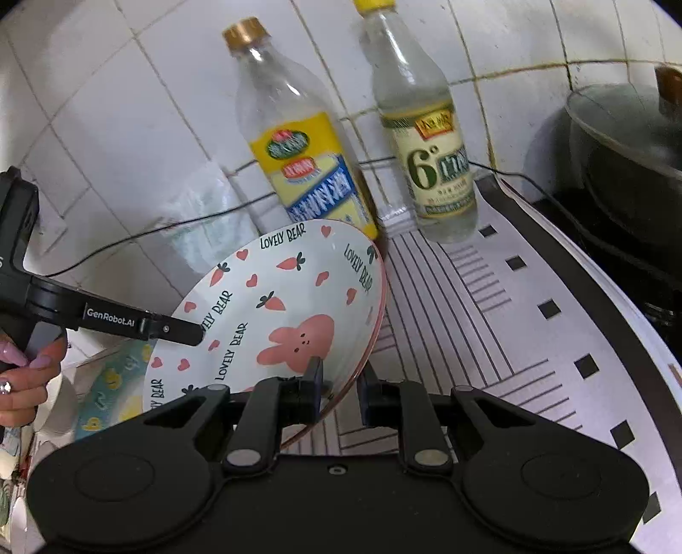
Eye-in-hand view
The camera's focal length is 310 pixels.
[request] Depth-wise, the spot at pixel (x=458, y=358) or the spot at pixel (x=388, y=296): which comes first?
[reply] spot at pixel (x=458, y=358)
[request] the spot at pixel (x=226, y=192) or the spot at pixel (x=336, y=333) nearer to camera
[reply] spot at pixel (x=336, y=333)
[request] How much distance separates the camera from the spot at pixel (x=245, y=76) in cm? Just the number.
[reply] 22
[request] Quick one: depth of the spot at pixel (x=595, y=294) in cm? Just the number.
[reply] 18
